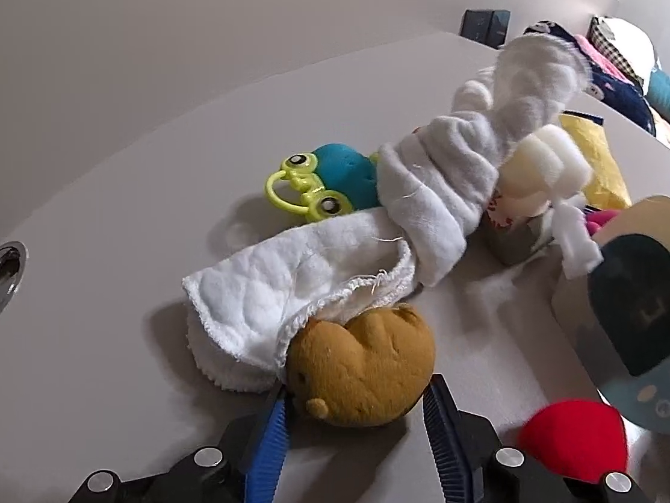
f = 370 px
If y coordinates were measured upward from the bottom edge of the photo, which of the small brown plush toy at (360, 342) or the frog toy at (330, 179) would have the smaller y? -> the small brown plush toy
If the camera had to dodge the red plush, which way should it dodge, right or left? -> left
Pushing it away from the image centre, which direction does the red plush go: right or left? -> right
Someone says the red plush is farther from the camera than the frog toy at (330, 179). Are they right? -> no
